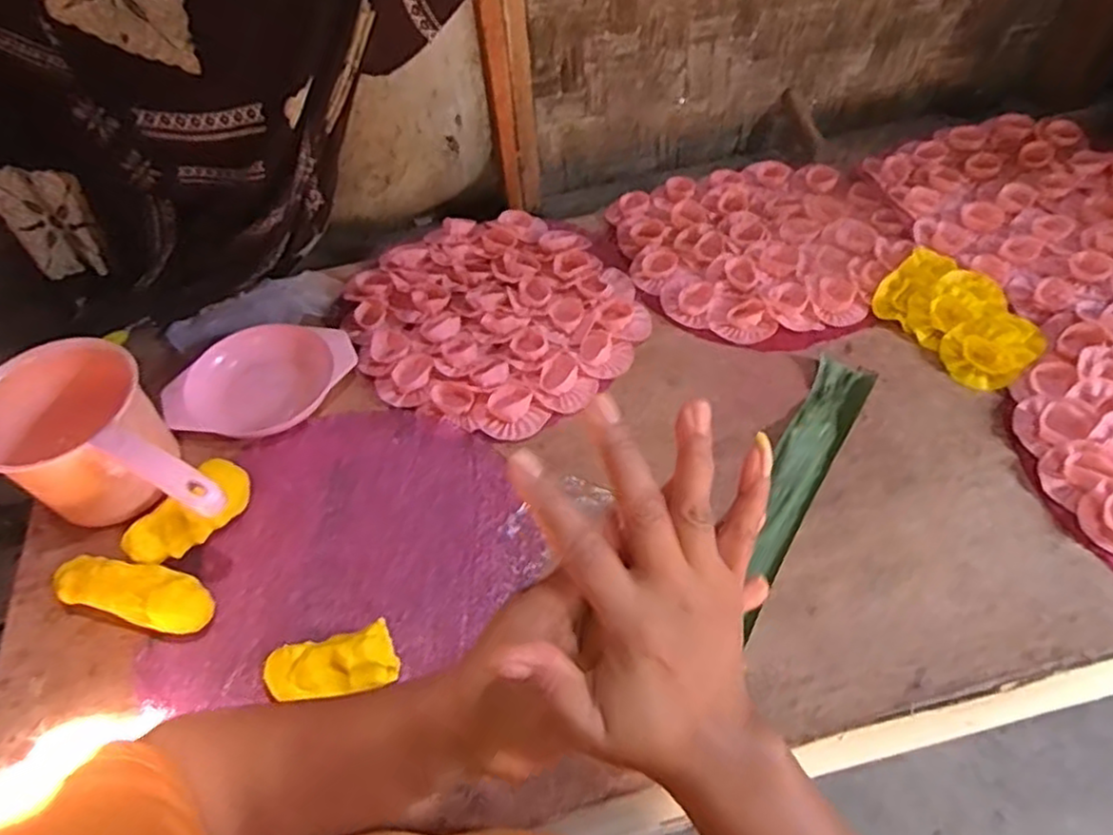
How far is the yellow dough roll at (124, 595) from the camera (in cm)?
60.4
